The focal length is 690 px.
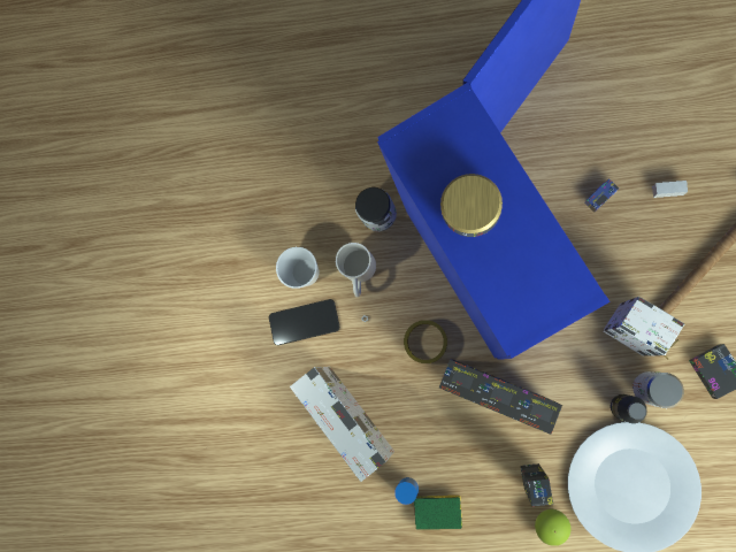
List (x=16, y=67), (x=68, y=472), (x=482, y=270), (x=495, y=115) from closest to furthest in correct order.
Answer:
1. (x=482, y=270)
2. (x=495, y=115)
3. (x=68, y=472)
4. (x=16, y=67)

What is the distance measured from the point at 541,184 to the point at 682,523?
0.733 meters

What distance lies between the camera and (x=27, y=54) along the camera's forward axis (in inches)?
67.15

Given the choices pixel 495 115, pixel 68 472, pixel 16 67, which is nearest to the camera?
pixel 495 115

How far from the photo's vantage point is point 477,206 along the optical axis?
96.2cm

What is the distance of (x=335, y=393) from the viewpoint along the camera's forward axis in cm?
134.4

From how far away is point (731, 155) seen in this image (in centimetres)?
143.7

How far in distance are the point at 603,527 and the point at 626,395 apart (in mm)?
266

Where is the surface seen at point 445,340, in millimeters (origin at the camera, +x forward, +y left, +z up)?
(1452, -162, -136)

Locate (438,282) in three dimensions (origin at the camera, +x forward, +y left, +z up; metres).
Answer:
(1.493, -0.152, -0.014)

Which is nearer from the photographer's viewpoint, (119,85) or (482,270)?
(482,270)

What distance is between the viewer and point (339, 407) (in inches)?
52.45

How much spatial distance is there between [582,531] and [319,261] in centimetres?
77.8

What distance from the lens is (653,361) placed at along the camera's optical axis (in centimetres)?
141.0

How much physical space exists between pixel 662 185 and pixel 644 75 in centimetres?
25.2

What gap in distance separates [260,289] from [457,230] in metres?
0.690

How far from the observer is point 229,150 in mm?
1599

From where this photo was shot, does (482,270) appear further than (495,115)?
No

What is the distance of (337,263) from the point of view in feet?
4.742

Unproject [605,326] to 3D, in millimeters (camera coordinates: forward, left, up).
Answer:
(1432, -490, -103)

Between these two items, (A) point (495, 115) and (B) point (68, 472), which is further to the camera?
(B) point (68, 472)

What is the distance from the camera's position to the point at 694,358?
139.2cm

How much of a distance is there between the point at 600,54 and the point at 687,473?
34.86 inches
